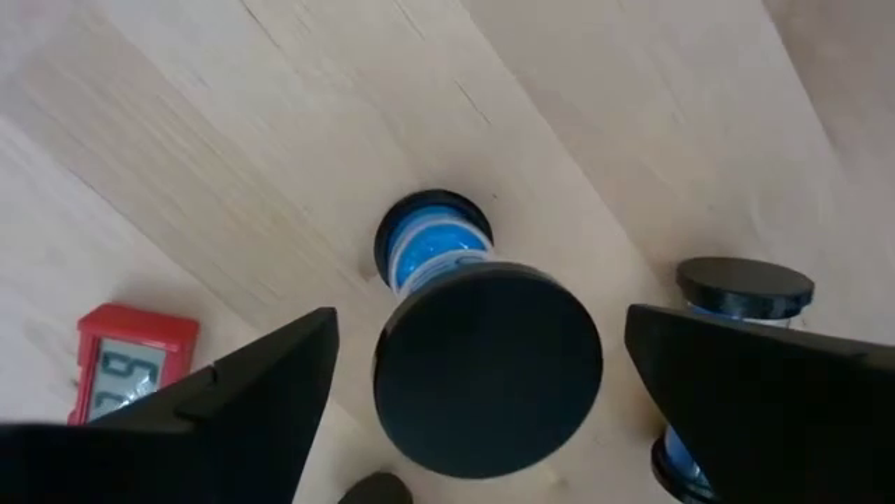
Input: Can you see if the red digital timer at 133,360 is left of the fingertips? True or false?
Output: True
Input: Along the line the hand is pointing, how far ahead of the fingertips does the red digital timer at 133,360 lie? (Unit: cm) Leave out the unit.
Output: 5
